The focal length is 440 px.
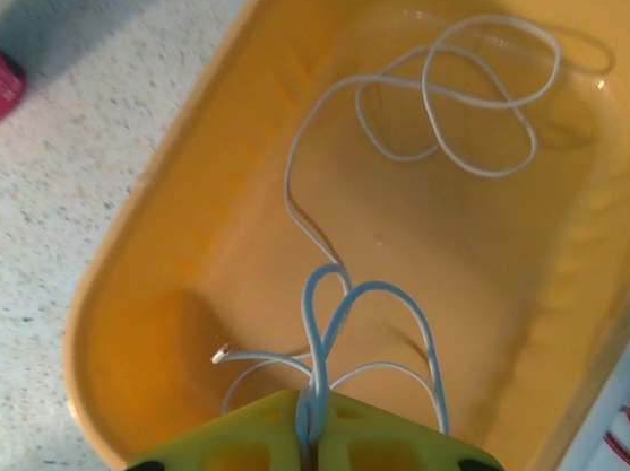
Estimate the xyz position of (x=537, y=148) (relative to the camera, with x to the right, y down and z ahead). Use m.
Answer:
(0.097, -0.038, 0.197)

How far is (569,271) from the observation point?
177 millimetres

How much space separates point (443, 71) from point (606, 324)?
133 millimetres

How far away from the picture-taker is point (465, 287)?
0.193 m

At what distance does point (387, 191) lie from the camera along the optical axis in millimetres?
208

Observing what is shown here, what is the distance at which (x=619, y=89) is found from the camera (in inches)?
7.37

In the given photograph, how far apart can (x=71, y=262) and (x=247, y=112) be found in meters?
0.134

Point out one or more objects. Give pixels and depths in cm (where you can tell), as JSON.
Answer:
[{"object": "whitish cable", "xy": [310, 398]}, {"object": "orange tray", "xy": [97, 302], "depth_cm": 16.6}]

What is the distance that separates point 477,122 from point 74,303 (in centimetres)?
18.6

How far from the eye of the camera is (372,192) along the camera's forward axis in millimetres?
210

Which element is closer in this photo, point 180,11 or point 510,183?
point 510,183

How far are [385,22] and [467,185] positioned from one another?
8.8 centimetres

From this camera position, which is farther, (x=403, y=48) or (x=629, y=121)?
(x=403, y=48)

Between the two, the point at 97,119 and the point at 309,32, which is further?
the point at 97,119

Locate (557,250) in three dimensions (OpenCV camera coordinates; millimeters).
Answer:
(101, 6, 186)

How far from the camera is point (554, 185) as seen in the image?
19.3 centimetres

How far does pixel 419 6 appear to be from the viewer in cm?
20.8

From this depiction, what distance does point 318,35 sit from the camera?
0.211 meters
